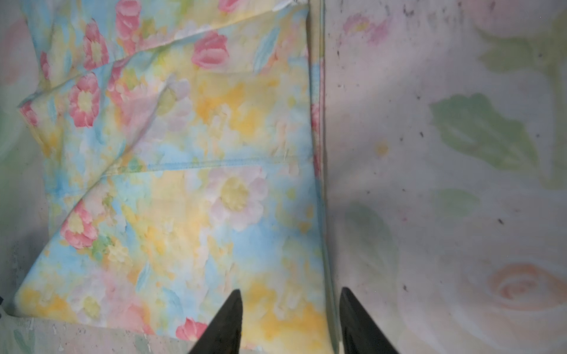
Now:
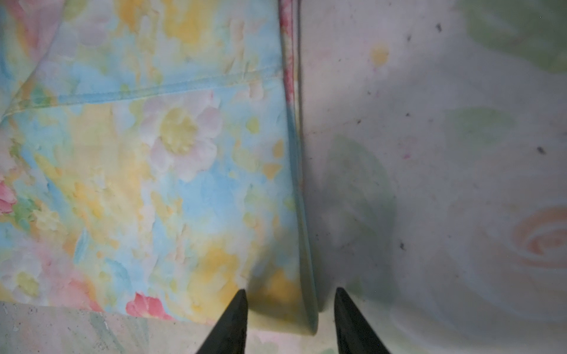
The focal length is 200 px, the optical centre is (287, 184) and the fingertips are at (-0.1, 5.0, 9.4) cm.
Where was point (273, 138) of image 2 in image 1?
[305, 203]
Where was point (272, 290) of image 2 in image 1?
[303, 320]
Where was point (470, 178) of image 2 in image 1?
[452, 238]
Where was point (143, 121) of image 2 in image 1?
[208, 185]
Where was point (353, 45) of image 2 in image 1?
[362, 140]
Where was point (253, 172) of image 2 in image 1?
[290, 226]
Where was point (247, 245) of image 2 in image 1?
[284, 282]
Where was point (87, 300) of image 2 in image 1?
[142, 323]
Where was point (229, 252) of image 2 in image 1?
[269, 288]
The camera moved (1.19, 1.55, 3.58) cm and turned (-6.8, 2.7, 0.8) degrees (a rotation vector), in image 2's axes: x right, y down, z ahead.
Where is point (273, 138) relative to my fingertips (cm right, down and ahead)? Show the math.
Match in image 1: (305, 203)
Lens distortion: small, but non-square pixels can throw off triangulation
Estimated depth ≈ 9.6 cm
Right of the camera = (x - centre x) × depth / focal length = (273 - 287) × 9.6 / 200 = -0.7 cm
Down from the camera = (y - centre y) × depth / focal length = (138 - 184) × 9.6 / 200 = -2.2 cm
From the fingertips = (right, down, depth) - fingertips = (-0.7, -2.2, 9.6) - (-0.1, 5.0, 9.4) = (-0.6, -7.2, 0.2) cm
Between the fingers? no
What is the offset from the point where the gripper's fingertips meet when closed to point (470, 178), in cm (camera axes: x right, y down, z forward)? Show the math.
Match in image 1: (452, 238)
Lens distortion: small
With the camera's turn undone = (452, 238) rotated by (6.8, -2.7, -0.8) degrees = (434, 210)
Parallax in x = 434 - 470 = -36 px
Pixels from centre = 434 - 287 = 147 px
Depth = (focal length × move right - pixels from centre × move ahead) / parallax = (200 × 1.19 - 147 × 3.58) / (-36) = (238 - 526.26) / (-36) = -288.26 / (-36) = 8.0 cm
Right of the camera = (x - centre x) × depth / focal length = (470 - 287) × 8.0 / 200 = 7.3 cm
Down from the camera = (y - centre y) × depth / focal length = (178 - 184) × 8.0 / 200 = -0.2 cm
From the fingertips = (right, down, depth) - fingertips = (7.3, -0.2, 8.0) - (-0.1, 5.0, 9.4) = (7.4, -5.2, -1.4) cm
Between the fingers? no
